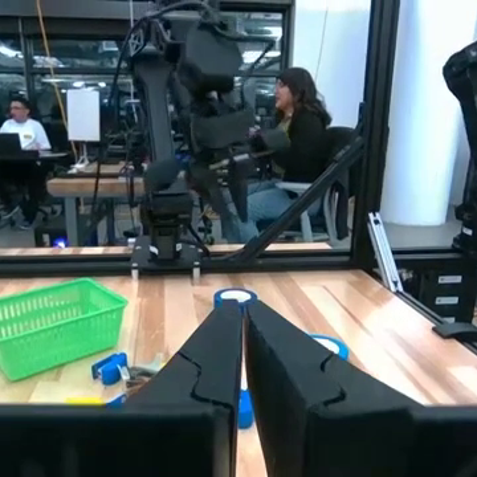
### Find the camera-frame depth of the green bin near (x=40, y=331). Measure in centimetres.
43.9 cm.

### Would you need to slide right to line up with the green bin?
No.

